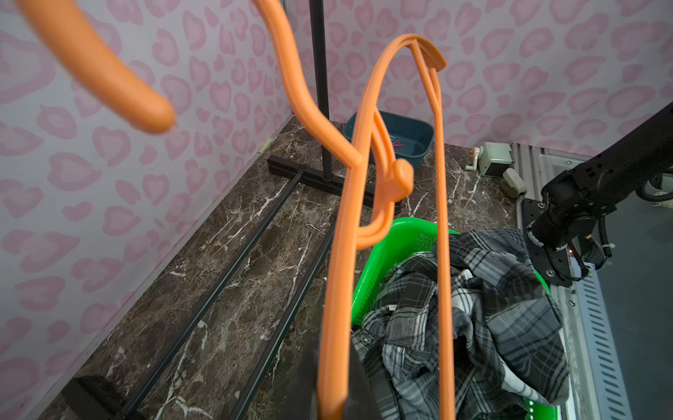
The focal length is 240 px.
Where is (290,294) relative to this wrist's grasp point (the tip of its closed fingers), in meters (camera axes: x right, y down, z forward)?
(-0.078, 0.111, 0.379)

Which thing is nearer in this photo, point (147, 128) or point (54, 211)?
point (147, 128)

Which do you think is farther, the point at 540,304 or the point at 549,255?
the point at 549,255

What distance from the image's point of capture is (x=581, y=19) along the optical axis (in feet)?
1.60

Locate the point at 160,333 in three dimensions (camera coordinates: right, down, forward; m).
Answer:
(-0.319, 0.220, 0.446)

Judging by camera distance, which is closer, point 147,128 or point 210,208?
point 147,128

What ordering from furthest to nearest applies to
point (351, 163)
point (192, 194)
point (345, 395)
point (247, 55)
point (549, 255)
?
1. point (247, 55)
2. point (192, 194)
3. point (549, 255)
4. point (351, 163)
5. point (345, 395)

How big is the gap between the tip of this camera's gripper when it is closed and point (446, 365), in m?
0.10

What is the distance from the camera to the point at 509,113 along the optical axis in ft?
2.17

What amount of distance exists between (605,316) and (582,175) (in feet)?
0.80

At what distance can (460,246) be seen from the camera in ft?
1.14

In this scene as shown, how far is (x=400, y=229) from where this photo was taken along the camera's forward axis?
1.449 ft

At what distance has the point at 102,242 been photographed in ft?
1.44

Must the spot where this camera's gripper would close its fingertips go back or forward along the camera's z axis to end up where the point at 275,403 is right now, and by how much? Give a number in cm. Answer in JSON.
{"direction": "back", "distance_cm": 3.5}

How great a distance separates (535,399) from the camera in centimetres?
26.6

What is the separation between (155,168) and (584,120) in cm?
104.2

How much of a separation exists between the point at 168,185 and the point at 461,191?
0.71 m

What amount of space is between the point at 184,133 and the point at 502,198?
0.78 meters

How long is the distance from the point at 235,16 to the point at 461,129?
69.9cm

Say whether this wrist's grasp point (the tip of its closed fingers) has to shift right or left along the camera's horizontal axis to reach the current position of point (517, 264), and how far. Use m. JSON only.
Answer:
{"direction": "right", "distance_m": 0.227}

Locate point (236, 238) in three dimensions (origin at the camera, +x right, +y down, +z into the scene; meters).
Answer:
(-0.220, 0.066, 0.562)

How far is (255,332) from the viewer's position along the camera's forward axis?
1.430 ft

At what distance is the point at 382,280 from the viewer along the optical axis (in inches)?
16.67

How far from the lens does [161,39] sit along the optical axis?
1.463ft

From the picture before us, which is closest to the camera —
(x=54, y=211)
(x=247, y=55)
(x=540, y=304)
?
(x=540, y=304)

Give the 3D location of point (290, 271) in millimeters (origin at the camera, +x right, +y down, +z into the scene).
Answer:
(-81, 124, 505)

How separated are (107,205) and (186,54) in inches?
12.79
